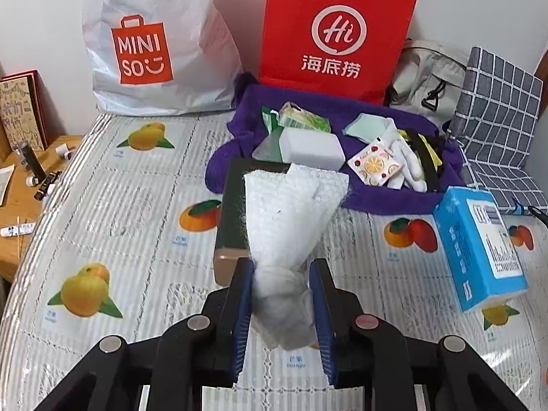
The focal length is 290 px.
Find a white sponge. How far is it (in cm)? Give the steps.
Location: (305, 147)
Opposite edges: (279, 143), (343, 154)
Apparent size = sqrt((343 - 279)**2 + (154 - 143)**2) = 65 px
True size ~ 8.7 cm
Distance = focal length * true size / apparent size = 290 * 8.7 / 65 = 38.8 cm
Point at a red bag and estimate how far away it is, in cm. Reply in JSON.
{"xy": [337, 16], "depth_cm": 37.2}
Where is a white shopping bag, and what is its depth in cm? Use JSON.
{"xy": [162, 52], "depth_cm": 32.6}
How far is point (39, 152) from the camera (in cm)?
56.5
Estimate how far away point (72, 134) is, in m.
0.632
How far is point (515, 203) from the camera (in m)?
0.395
